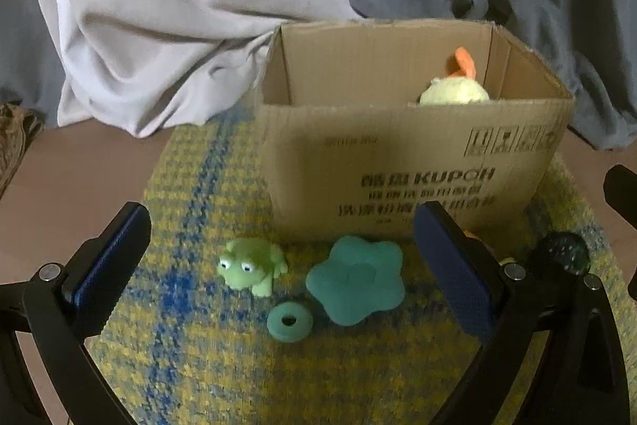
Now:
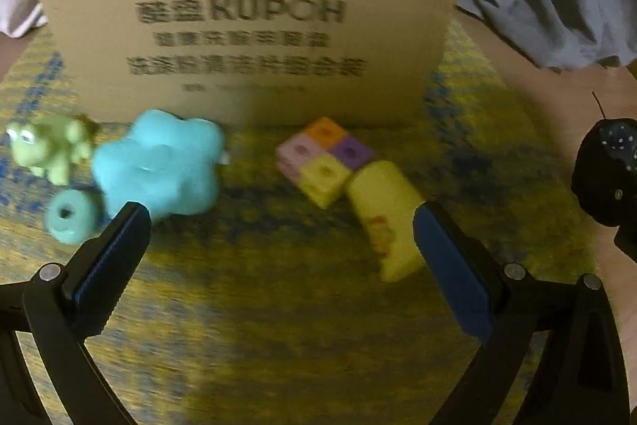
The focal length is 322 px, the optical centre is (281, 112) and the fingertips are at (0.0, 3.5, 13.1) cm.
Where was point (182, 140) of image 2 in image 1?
[378, 259]
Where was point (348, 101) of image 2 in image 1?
[480, 218]
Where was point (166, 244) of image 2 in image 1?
[370, 330]
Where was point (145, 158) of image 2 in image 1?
[350, 274]
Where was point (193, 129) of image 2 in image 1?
[384, 250]
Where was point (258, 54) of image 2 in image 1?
[436, 200]
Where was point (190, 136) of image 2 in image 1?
[383, 255]
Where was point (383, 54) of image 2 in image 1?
[510, 192]
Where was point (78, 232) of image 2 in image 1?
[302, 333]
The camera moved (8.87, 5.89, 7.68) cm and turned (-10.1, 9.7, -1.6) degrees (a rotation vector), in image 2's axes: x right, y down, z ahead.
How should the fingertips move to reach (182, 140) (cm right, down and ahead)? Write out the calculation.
Match in image 1: (378, 259)
Lens distortion: too large to triangulate
Depth: about 17.5 cm
Right of the camera: about -5.6 cm
Down from the camera: about 1.5 cm
From the fingertips = (right, down, depth) - fingertips = (-5.6, 1.5, 17.5) - (0.0, 3.5, 13.1) = (-5.6, -2.0, 4.4) cm
Would closing now pinch that exact spot? no
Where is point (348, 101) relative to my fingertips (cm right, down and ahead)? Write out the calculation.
Match in image 1: (480, 218)
Lens distortion: too large to triangulate
Depth: about 19.1 cm
Right of the camera = (x - centre x) * depth / focal length = (348 - 281) * 19.1 / 322 = 4.0 cm
Down from the camera = (y - centre y) * depth / focal length = (101 - 112) * 19.1 / 322 = -0.7 cm
From the fingertips = (right, down, depth) - fingertips = (4.0, -0.7, 19.1) - (0.0, 3.5, 13.1) = (4.0, -4.2, 6.0) cm
Would closing now pinch that exact spot? no
